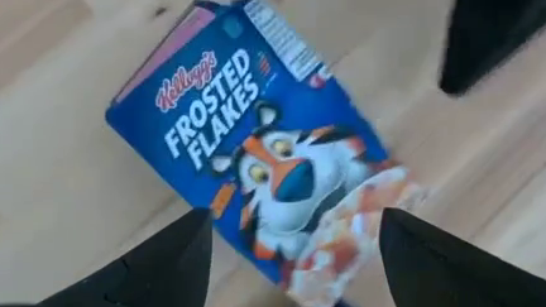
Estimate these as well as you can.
**Need the left-right offset of the dark blue cereal box @ (234, 111) wrt the fingertips.**
Left by 2.0 centimeters.

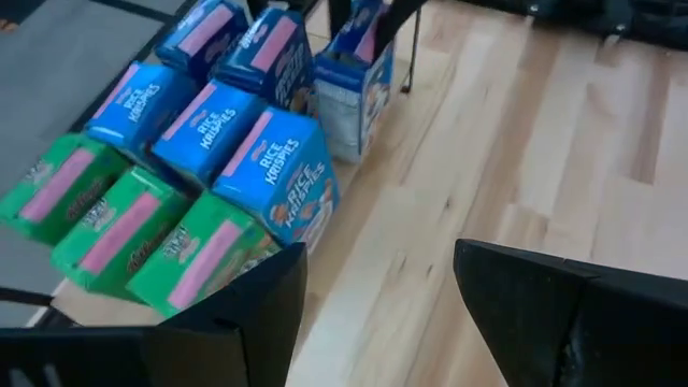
**Need the left-right offset of the green box @ (218, 243) wrt the fingertips.**
Left by 8.3 centimeters.

